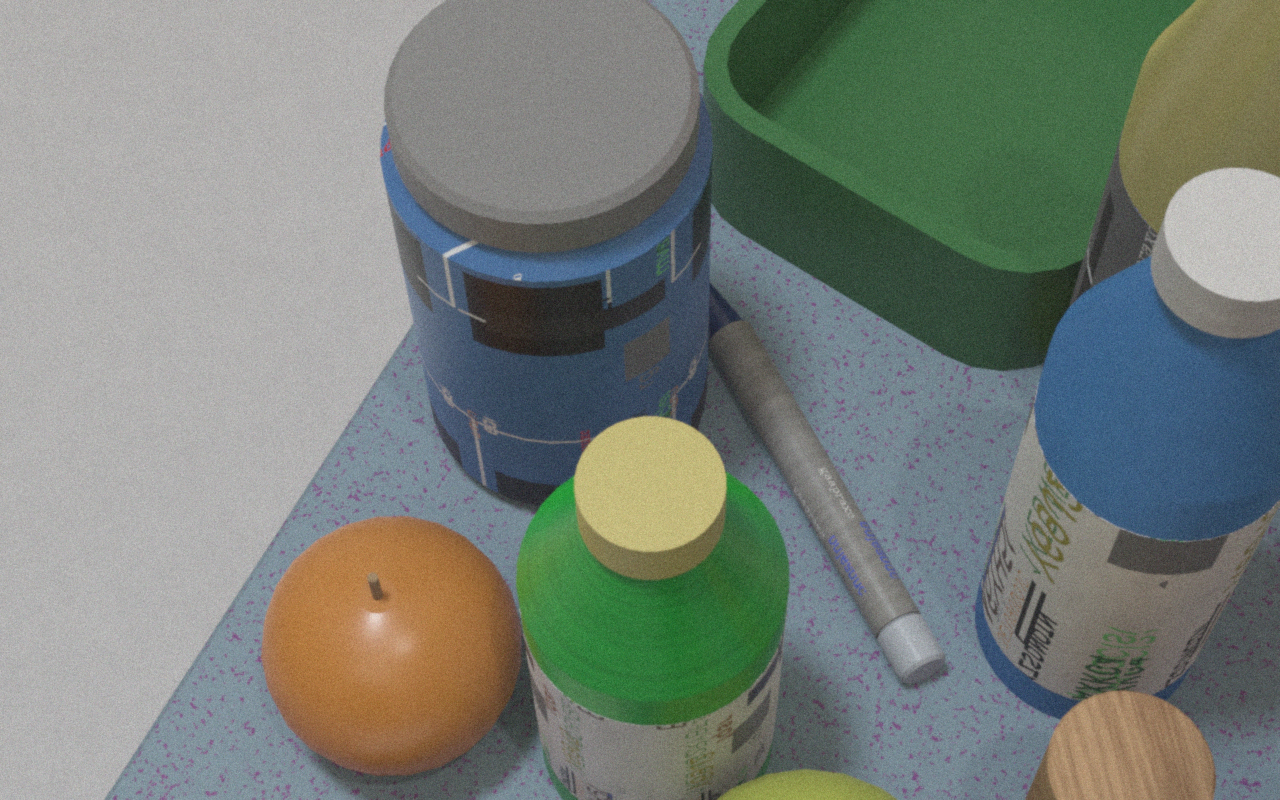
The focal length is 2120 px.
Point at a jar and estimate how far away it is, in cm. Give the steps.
Location: (550, 227)
Edges: (399, 253), (709, 253)
Size in the image = 709 - 399 = 310 px
Real size ≈ 7.3 cm
Depth = focal length · real size / size in the image = 2120 · 7.3 / 310 = 49.9 cm
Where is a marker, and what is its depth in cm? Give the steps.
Location: (823, 495)
Edges: (794, 493), (836, 469)
Size in the image = √((836 - 794)² + (493 - 469)²) = 48 px
Real size ≈ 1.3 cm
Depth = focal length · real size / size in the image = 2120 · 1.3 / 48 = 57.4 cm
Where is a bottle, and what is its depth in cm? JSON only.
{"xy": [1144, 459], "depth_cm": 42.6}
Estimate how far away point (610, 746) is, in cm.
46.8
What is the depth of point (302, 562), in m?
0.51
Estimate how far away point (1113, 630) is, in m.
0.49
